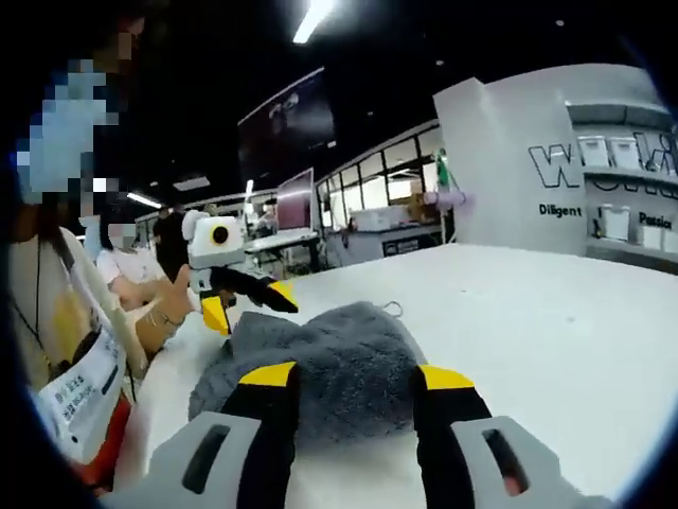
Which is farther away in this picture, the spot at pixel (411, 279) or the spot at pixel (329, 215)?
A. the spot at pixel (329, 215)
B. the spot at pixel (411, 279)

A.

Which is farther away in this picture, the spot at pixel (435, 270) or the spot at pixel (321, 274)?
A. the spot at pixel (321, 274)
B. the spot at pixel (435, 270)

A.

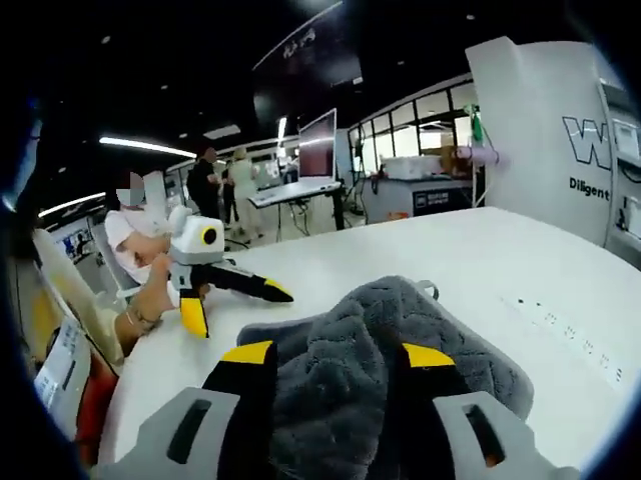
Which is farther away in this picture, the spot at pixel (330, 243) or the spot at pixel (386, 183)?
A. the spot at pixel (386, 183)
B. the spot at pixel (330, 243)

A.

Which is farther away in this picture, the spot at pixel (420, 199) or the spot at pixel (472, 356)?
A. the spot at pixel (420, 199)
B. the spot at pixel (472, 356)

A.

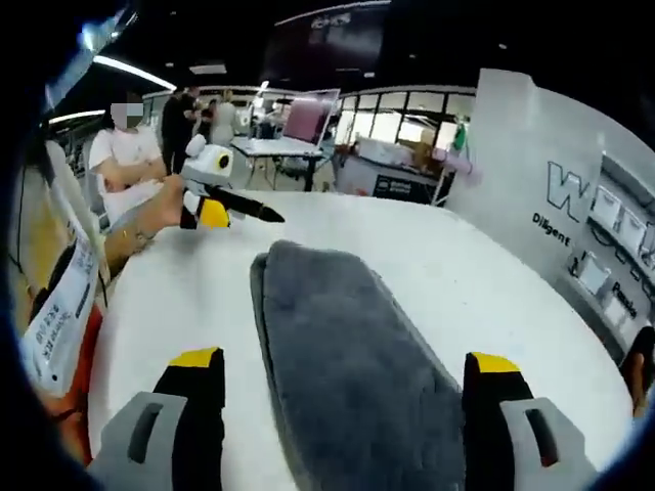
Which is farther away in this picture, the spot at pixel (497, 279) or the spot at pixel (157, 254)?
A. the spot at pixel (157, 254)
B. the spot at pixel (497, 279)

B.

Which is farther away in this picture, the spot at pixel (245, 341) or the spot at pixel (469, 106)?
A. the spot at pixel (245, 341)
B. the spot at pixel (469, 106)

B.

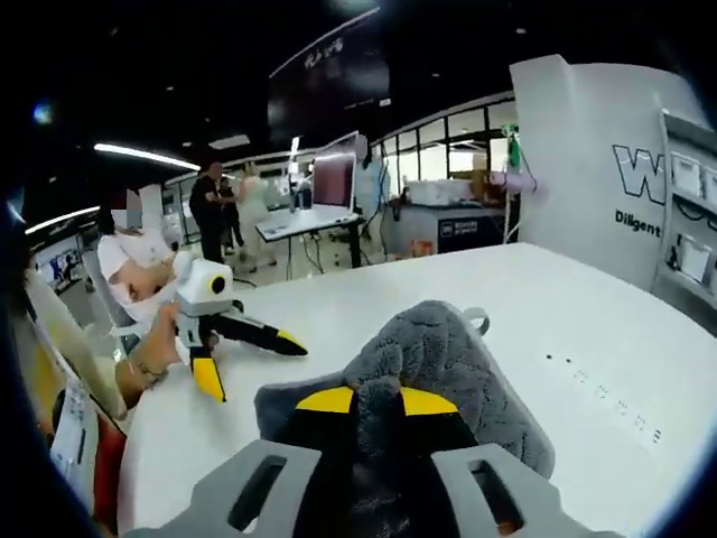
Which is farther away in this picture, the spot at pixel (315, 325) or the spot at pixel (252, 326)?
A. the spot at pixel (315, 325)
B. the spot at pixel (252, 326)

A.

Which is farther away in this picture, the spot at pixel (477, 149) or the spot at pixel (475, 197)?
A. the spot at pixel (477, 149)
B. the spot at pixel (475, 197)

A.

